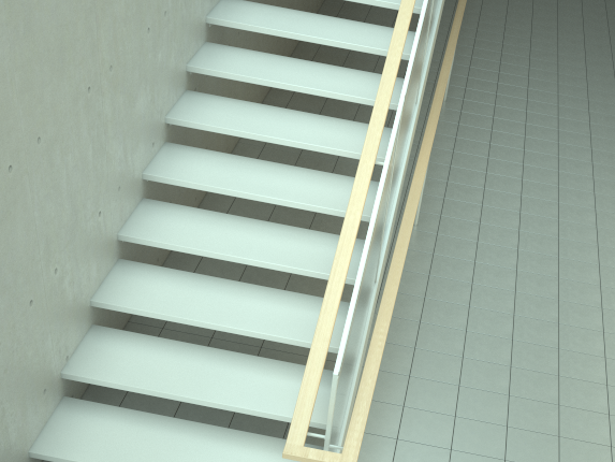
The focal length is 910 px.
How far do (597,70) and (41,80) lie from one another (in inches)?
322

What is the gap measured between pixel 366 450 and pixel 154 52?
2.67m

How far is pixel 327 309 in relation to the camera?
438 centimetres

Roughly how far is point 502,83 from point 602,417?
5614mm

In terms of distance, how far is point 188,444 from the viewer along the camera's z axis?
4.81 metres

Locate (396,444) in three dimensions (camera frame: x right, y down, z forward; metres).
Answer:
(0.51, 1.19, 5.22)

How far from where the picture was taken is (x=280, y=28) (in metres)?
7.09

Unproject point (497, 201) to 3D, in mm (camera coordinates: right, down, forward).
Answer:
(1604, -235, 8145)

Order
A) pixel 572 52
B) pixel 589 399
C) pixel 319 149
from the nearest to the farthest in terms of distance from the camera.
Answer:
pixel 589 399, pixel 319 149, pixel 572 52

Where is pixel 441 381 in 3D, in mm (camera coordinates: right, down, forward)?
(848, 915, 5806)

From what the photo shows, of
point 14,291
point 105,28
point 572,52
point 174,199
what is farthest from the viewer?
point 572,52

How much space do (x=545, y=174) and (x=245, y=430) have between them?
4.59 meters

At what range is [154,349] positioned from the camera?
17.3 feet

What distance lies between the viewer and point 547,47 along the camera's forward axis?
1179 cm

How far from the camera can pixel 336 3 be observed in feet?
40.3

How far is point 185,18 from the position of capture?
663cm

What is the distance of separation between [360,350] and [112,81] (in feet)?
6.29

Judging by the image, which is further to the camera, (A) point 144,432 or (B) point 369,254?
(A) point 144,432

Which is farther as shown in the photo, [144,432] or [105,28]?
[105,28]

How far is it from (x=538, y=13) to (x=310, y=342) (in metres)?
8.84

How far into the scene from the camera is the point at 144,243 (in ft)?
18.7

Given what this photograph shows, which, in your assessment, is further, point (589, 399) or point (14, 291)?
point (589, 399)

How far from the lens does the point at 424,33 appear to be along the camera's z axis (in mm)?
5984
